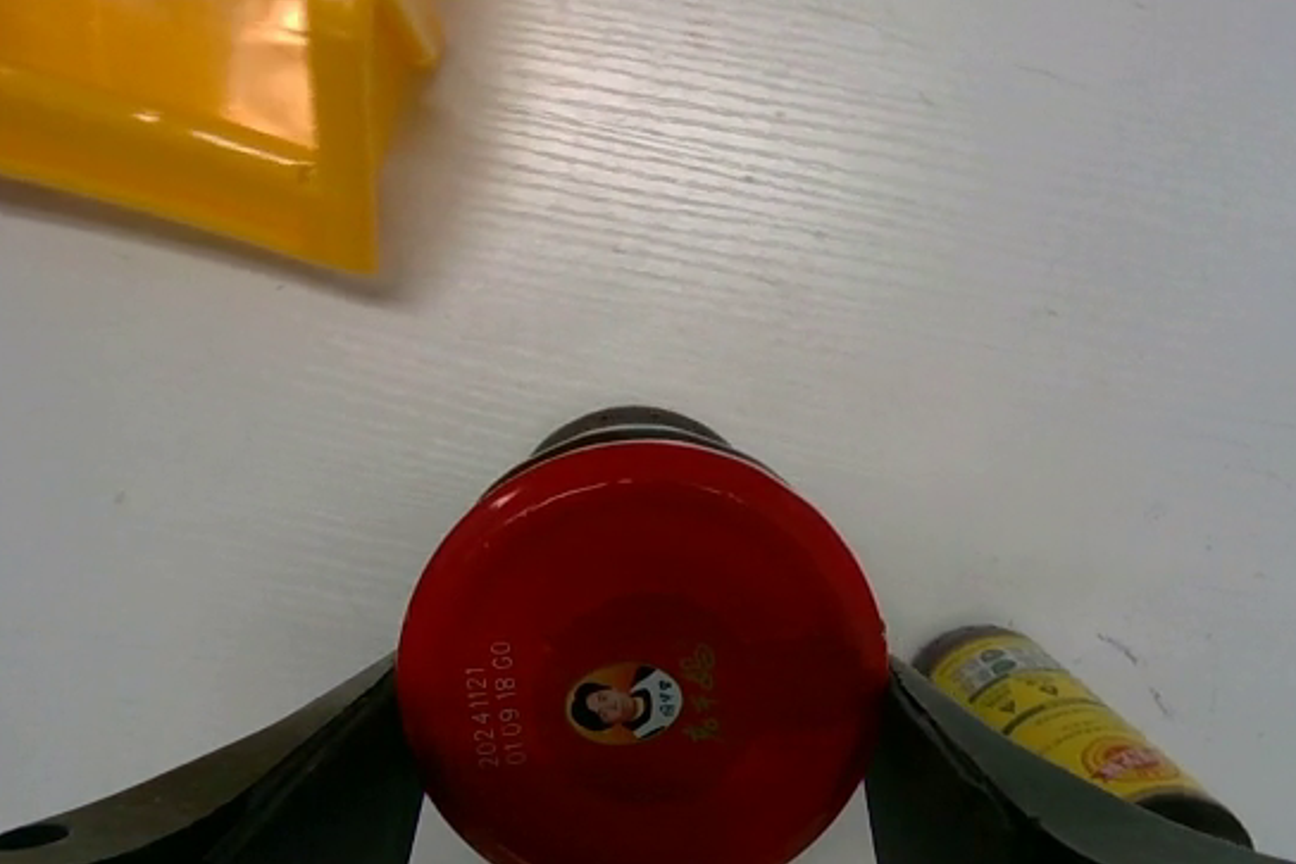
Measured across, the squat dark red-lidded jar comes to 0.064 m.
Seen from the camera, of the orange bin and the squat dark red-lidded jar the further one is the orange bin.
